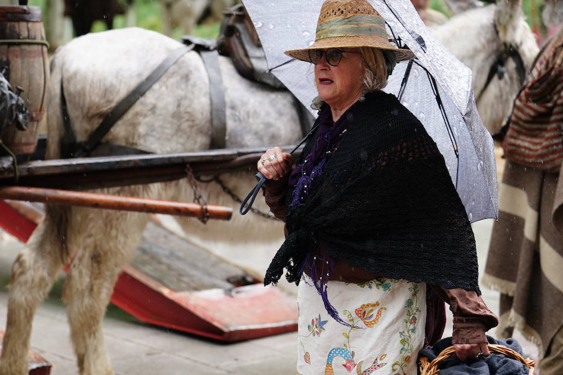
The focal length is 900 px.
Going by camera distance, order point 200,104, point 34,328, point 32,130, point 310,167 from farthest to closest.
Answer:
point 34,328
point 200,104
point 32,130
point 310,167

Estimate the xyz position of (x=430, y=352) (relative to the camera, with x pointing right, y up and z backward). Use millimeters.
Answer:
(481, -535, -2958)

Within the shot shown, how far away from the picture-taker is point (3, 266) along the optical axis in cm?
802

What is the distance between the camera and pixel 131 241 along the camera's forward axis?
4.82 metres

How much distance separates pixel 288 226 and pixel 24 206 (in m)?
4.15

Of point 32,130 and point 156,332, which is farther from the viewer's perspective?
point 156,332

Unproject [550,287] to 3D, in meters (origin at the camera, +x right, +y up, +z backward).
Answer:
(1.37, -0.51, -4.66)

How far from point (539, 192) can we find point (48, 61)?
263cm

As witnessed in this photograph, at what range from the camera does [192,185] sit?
14.7ft

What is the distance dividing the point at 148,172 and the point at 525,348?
302 cm

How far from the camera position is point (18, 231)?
22.1 ft

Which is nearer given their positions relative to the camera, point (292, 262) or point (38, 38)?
point (292, 262)

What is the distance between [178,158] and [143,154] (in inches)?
14.4

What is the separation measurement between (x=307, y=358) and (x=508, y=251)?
7.64 feet

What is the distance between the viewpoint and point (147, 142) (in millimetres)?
4747

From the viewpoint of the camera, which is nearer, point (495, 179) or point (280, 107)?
point (495, 179)

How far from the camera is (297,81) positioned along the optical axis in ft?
12.5

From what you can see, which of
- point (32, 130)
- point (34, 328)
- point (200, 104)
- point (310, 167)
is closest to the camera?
point (310, 167)

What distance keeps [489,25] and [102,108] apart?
2.46 meters

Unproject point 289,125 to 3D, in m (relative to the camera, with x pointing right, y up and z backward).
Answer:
(0.04, 0.35, -5.08)

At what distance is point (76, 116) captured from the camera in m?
4.77

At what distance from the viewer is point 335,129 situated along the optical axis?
3.01m

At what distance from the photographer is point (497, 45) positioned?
219 inches
